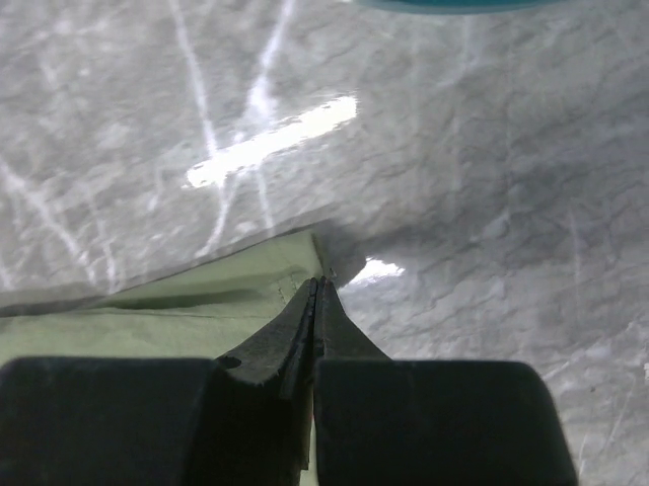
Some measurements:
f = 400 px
**Where is the green cloth seen at column 197, row 313 left-right relative to the gripper fingers, and how far?**
0.065 m to the left

**Looking down the gripper's axis, how far ahead of the tips is the green cloth seen at column 197, row 313?**
0.021 m

